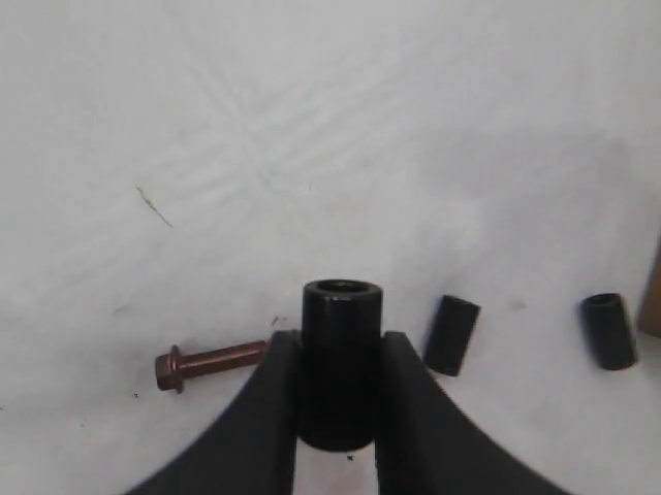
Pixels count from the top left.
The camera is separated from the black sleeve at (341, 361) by 10cm.
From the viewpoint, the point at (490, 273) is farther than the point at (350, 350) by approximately 16cm.
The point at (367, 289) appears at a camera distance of 11cm.
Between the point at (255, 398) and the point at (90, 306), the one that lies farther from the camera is the point at (90, 306).
